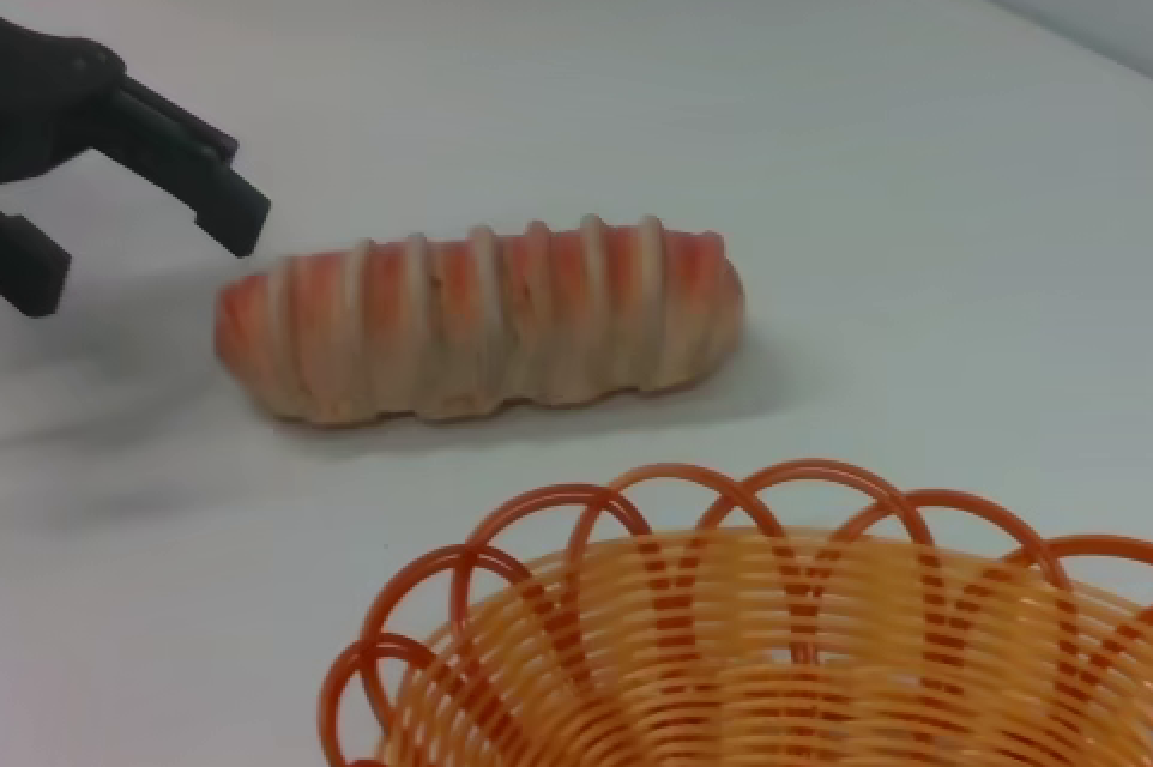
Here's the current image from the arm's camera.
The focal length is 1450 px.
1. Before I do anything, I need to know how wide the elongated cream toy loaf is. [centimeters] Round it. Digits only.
5
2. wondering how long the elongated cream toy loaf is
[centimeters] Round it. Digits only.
14
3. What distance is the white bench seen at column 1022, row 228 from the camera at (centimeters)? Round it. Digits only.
51
